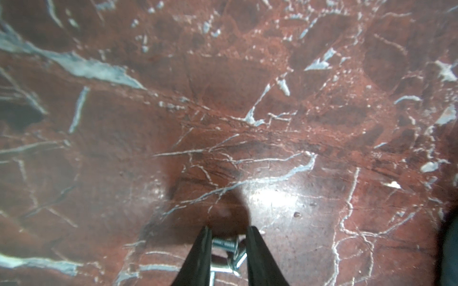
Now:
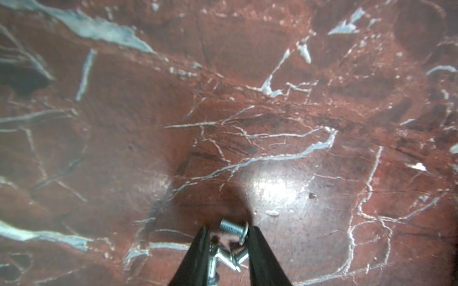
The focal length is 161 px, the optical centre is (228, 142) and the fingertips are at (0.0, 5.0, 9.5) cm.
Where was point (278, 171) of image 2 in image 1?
[263, 193]
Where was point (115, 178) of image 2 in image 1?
[106, 204]
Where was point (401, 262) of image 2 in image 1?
[384, 274]
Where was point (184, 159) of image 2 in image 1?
[173, 184]
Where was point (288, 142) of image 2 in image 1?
[272, 166]
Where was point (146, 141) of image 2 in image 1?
[136, 169]
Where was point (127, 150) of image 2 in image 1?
[118, 178]
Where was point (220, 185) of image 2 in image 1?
[208, 208]
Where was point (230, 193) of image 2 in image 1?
[218, 215]
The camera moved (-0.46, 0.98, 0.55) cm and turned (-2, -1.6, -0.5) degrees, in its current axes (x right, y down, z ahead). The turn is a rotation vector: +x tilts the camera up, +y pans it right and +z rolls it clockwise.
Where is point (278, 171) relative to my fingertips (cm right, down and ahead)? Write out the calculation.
Same point in image 1: (263, 193)
Lens distortion: small, but non-square pixels can throw off triangulation
Depth ~ 9.0 cm
Right of the camera = (x - centre x) * depth / focal length = (278 - 228) * 9.0 / 161 = 2.8 cm
Down from the camera = (y - centre y) * depth / focal length = (171 - 142) * 9.0 / 161 = 1.6 cm
From the fingertips = (right, down, depth) - fingertips = (2.8, 1.6, 9.0) - (0.0, 5.0, 9.5) = (2.8, -3.4, -0.5) cm
Would the fingertips close on that exact spot? no
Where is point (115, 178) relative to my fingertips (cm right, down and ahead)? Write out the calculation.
Same point in image 1: (106, 204)
Lens distortion: small
Corrected for the turn = (106, 204) rotated by (2, 1.6, 0.5) degrees = (114, 195)
Disparity in y = 195 - 178 = 17 px
Pixels from centre = 195 - 142 = 53 px
Depth = (focal length * move down - pixels from centre * move ahead) / disparity = (161 * 0.98 - 53 * 0.55) / 17 = (157.78 - 29.15) / 17 = 128.63 / 17 = 7.6 cm
Right of the camera = (x - centre x) * depth / focal length = (115 - 228) * 7.6 / 161 = -5.3 cm
Down from the camera = (y - centre y) * depth / focal length = (178 - 142) * 7.6 / 161 = 1.7 cm
From the fingertips = (right, down, depth) - fingertips = (-5.3, 1.7, 7.6) - (0.0, 5.0, 9.5) = (-5.3, -3.3, -1.9) cm
Would the fingertips close on that exact spot? no
